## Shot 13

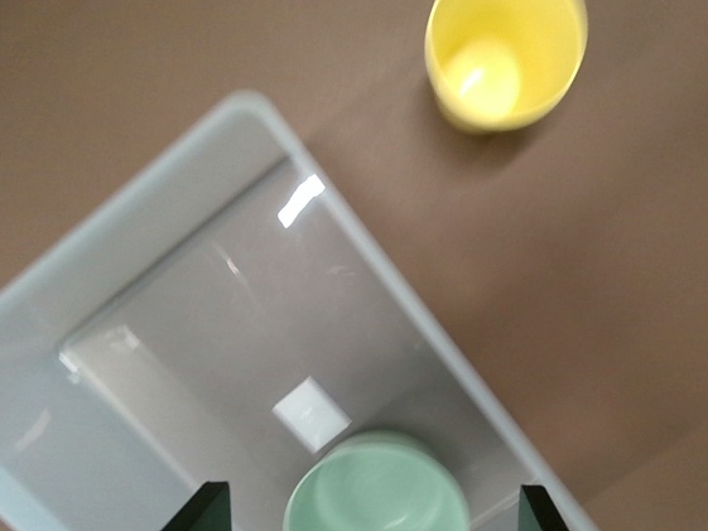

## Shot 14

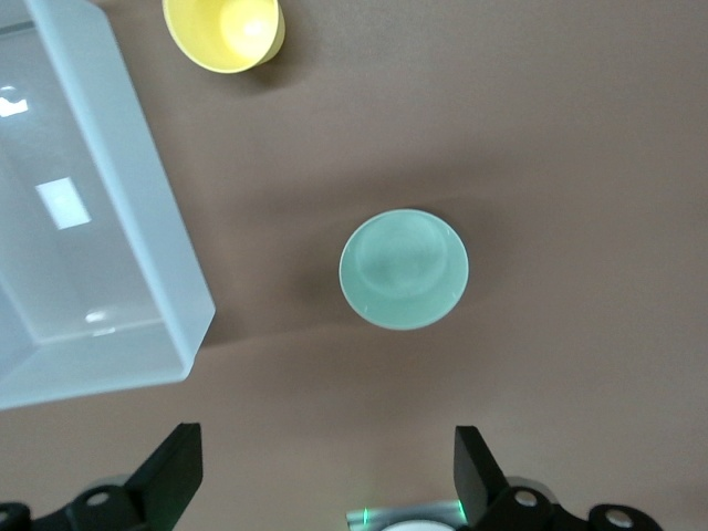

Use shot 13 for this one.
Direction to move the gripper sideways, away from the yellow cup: left.
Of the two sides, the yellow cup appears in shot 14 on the left.
